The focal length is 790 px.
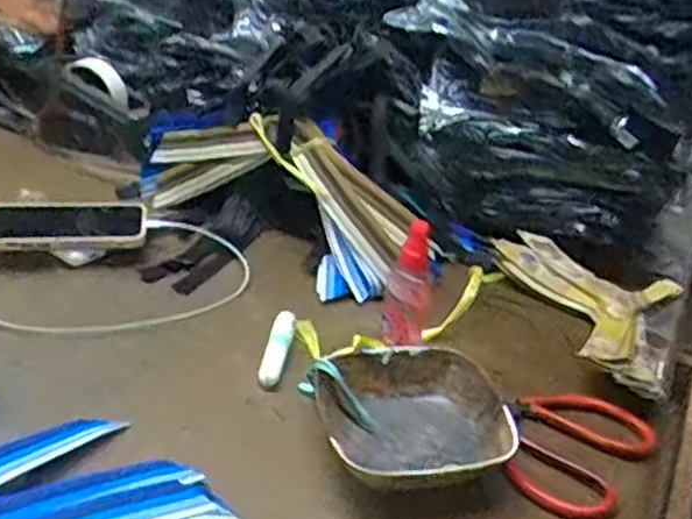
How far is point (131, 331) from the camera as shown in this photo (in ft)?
2.192

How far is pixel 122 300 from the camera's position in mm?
714

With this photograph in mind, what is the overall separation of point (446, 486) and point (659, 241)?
43.6 centimetres

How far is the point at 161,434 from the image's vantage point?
560 millimetres

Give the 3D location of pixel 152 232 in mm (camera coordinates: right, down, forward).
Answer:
(-200, -28, 814)

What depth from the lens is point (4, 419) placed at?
0.561 metres

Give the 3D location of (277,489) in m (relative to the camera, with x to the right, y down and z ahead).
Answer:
(-0.045, 0.153, 0.520)

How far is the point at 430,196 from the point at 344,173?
148 millimetres

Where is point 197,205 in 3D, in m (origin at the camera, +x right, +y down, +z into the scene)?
(-0.158, -0.058, 0.841)

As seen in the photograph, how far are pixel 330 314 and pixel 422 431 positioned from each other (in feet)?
0.597

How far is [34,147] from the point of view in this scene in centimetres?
100.4

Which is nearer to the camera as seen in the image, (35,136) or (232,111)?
(232,111)

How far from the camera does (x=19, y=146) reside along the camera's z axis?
3.309ft

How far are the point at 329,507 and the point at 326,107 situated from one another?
431 mm

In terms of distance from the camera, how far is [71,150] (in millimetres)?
975

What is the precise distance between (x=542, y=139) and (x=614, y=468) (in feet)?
1.089

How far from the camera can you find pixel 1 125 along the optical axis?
104.0 cm

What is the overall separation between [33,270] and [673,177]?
612 millimetres

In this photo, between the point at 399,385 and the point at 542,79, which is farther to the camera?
the point at 542,79

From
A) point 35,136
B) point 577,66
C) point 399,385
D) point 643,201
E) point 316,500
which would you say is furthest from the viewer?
point 35,136

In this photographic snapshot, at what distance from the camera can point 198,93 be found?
101.3cm

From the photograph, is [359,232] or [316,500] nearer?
[316,500]

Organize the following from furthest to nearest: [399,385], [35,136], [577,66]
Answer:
[35,136], [577,66], [399,385]
